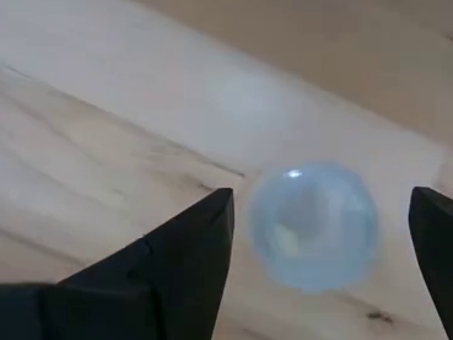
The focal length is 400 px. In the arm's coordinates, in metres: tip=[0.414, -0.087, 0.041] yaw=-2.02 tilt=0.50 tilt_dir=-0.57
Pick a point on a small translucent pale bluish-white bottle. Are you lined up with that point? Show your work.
Small translucent pale bluish-white bottle: pixel (313, 220)
Where the gripper would land: (304, 200)
Gap right in the picture: about 0.003 m
Gap up in the picture: about -0.007 m
Picture right, in the arm's axes = (cos(yaw), sin(yaw)) = (cos(-2.02), sin(-2.02)) = (-0.434, -0.901)
Picture up, in the arm's axes = (-sin(yaw), cos(yaw)) = (0.901, -0.434)
Move = gap right * picture right + gap up * picture up = 0.003 * (-0.434, -0.901) + (-0.007) * (0.901, -0.434) = (-0.008, 0.000) m
Goal = tip + move = (0.414, -0.087) + (-0.008, 0.000) = (0.406, -0.087) m
Distance to move = sqrt((-0.008)^2 + 0.000^2) = 0.008 m
Lined up (within 0.02 m)? 0.008 < 0.02, so yes
